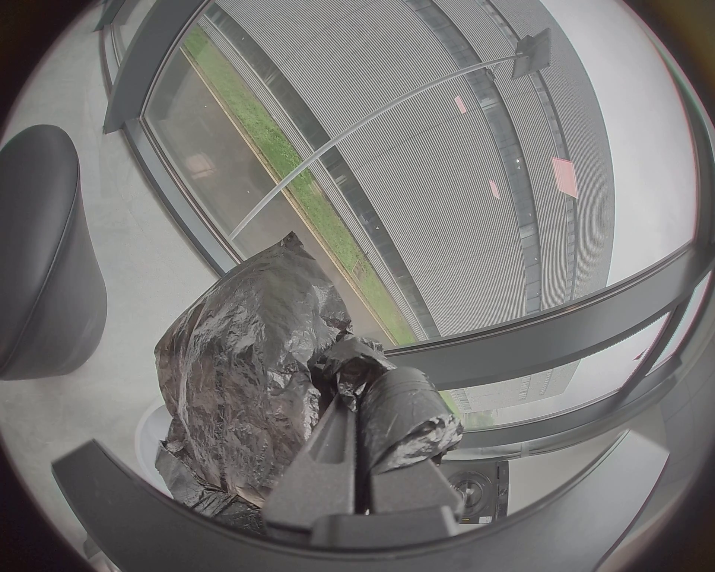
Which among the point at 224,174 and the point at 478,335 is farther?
the point at 478,335

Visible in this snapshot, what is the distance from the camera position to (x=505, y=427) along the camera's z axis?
1129 mm

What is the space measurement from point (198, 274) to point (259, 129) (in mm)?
501

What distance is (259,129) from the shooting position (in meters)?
0.402

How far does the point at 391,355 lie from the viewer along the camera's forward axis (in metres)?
0.763

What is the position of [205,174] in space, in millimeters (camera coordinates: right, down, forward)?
(-484, -359, 455)

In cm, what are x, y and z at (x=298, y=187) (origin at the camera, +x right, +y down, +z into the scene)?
(-16.7, -28.2, 49.3)

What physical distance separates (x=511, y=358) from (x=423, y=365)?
0.966 ft

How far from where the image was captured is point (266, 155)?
0.447 m

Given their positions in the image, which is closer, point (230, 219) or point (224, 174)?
point (224, 174)

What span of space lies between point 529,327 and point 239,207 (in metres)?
0.994

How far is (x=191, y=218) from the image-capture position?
20.56 inches

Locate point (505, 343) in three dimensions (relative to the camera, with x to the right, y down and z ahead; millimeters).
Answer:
(472, 180, 516)

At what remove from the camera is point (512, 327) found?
0.528 metres

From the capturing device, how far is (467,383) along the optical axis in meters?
0.528

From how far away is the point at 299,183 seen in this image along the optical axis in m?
0.494

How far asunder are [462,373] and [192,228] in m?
1.017

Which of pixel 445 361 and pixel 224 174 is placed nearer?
pixel 224 174

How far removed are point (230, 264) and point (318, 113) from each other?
55.8 centimetres

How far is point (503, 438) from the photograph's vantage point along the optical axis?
108.4 centimetres

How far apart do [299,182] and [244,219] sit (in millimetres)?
212
